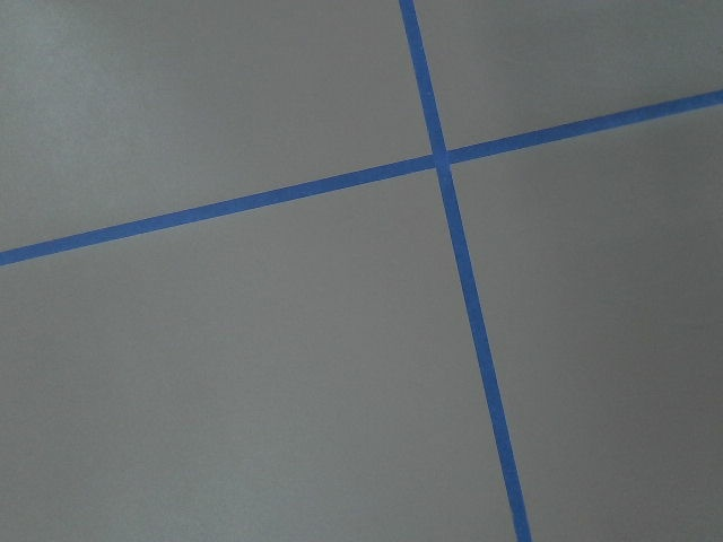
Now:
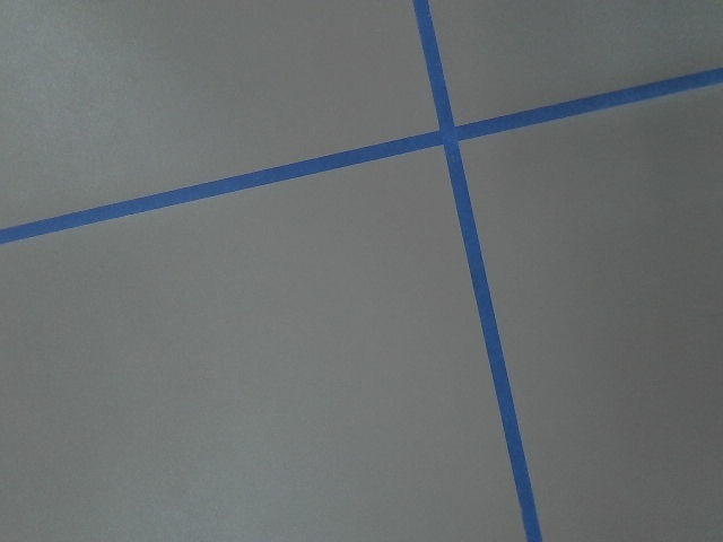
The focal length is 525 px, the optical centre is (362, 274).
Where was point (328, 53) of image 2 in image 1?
[327, 83]
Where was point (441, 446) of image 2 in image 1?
[435, 453]
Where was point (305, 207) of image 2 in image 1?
[306, 226]
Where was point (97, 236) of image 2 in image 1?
[111, 254]
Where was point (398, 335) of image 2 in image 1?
[394, 347]
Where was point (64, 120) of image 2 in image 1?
[81, 145]
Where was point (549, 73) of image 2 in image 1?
[534, 101]
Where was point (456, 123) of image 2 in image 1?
[448, 148]
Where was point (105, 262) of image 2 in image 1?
[118, 278]
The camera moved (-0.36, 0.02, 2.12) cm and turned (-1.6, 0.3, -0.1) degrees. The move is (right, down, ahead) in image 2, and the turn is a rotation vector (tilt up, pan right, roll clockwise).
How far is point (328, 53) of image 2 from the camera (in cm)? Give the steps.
Match in image 1: (327, 83)
Lens distortion: small
With the camera's turn undone = (327, 83) rotated by (1.6, -0.3, 0.1) degrees = (324, 66)
Shift in y = 66 − 53 = 13 px
Pixels from centre = 66 − 274 = -208 px
Depth = (focal length × move down − pixels from centre × move ahead) / shift = (525 × 0.02 − (-208) × 2.12) / 13 = (10.5 − (-440.96)) / 13 = 451.46 / 13 = 34.7 cm
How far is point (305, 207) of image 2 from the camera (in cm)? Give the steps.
Match in image 1: (306, 226)
Lens distortion: small
With the camera's turn undone = (306, 226) rotated by (1.6, -0.3, 0.1) degrees = (303, 211)
Shift in y = 211 − 207 = 4 px, too small to triangulate
Depth ≈ 35.4 cm
